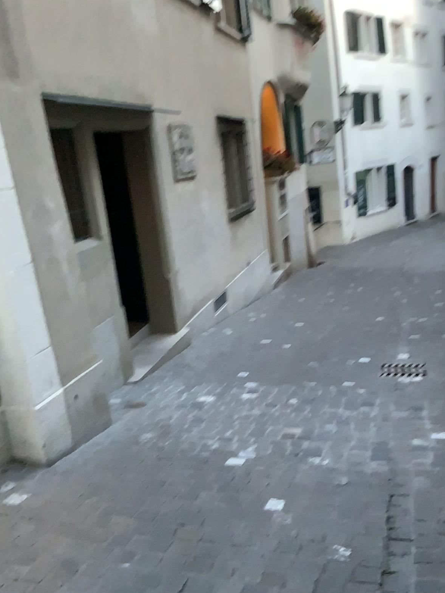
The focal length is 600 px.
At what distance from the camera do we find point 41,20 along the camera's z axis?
424 centimetres

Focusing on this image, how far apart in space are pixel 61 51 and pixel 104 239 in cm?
144

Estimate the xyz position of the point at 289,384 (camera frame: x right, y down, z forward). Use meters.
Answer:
(0.53, 0.69, 4.76)

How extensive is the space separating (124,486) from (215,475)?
0.46 metres

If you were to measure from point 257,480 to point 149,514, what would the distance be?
1.95 ft

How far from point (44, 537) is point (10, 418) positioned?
934mm

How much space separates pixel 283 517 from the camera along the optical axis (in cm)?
261

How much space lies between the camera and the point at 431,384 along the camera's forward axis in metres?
4.48

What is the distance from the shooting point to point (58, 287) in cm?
347

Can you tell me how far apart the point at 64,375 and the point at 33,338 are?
35 cm

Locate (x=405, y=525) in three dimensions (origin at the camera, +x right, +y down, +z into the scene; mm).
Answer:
(759, 952, 2487)

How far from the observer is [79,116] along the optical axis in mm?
4719

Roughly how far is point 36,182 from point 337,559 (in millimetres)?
2430

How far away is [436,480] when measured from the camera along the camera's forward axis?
287 centimetres

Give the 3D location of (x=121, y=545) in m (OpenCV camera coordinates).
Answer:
(-0.41, 1.01, 2.43)

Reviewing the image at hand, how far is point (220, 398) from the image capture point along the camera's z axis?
4467 mm

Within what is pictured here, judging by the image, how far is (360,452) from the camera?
3279 millimetres

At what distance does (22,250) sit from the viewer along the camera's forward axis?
125 inches
